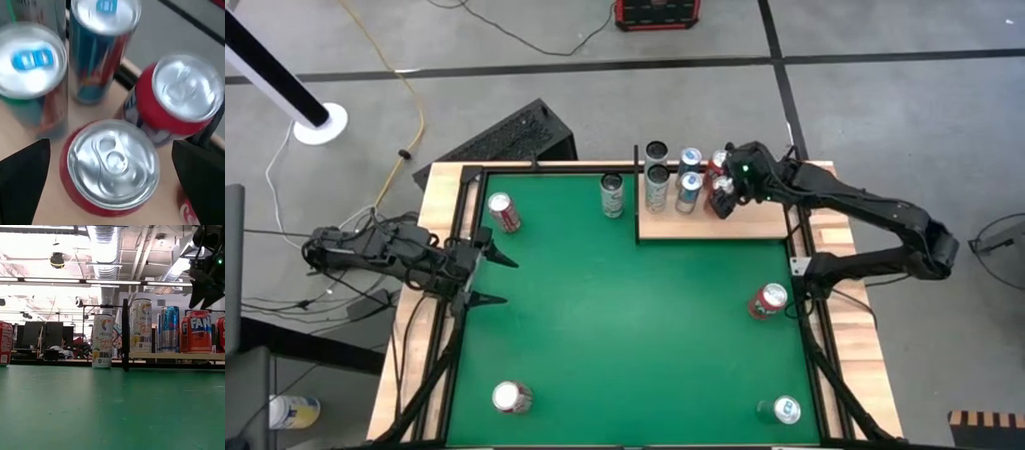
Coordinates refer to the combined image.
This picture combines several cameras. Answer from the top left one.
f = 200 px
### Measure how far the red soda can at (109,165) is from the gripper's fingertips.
0.9 cm

